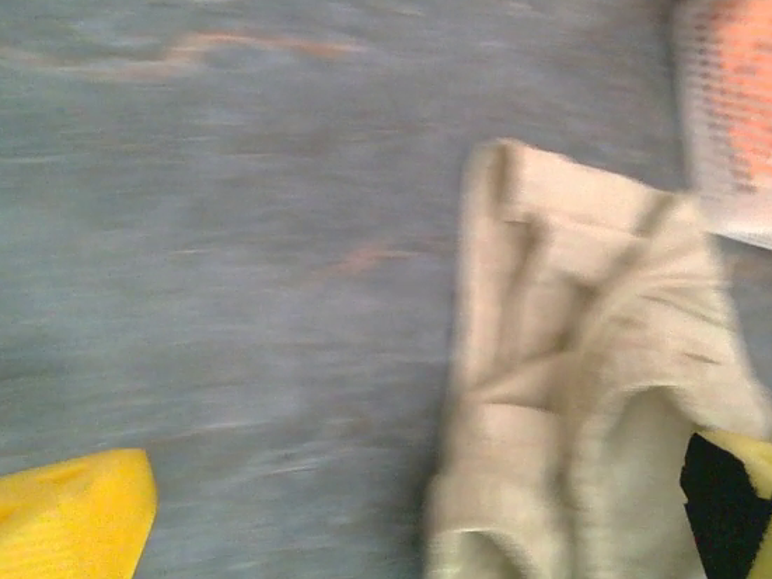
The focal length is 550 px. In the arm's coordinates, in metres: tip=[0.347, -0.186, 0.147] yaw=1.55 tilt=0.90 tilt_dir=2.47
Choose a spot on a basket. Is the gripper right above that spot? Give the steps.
Basket: at (753, 80)
Going straight down, the gripper lands at: (193, 420)
Error right in the picture ≈ 0.343 m
Error up in the picture ≈ 0.216 m
Picture right, in the arm's axes = (cos(yaw), sin(yaw)) = (cos(1.55), sin(1.55)) = (0.021, 1.000)
Picture up, in the arm's axes = (-sin(yaw), cos(yaw)) = (-1.000, 0.021)
Move = error right × picture right + error up × picture up = 0.343 × (0.021, 1.000) + 0.216 × (-1.000, 0.021) = (-0.209, 0.348) m
Target = tip + move = (0.347, -0.186) + (-0.209, 0.348) = (0.138, 0.162) m
Distance to move = √((-0.209)² + 0.348²) = 0.406 m
Lined up (within 0.02 m)? 0.406 ≥ 0.02, so no
